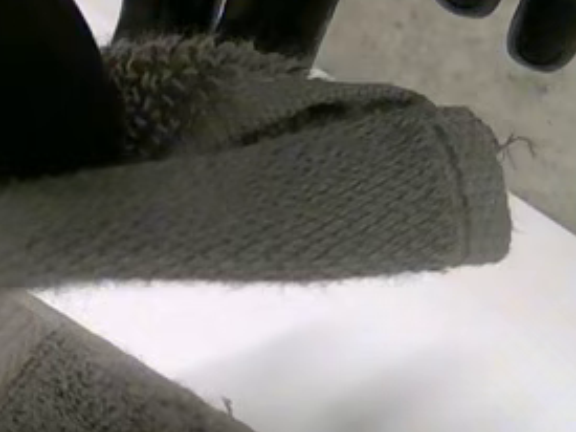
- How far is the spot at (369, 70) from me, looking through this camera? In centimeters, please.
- 60.4 cm
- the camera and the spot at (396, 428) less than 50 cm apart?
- Yes
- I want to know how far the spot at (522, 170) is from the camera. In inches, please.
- 21.7 in
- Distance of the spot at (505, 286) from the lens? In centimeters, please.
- 42.7 cm
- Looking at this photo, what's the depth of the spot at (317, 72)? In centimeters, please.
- 62.1 cm
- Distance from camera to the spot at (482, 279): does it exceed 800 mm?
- No
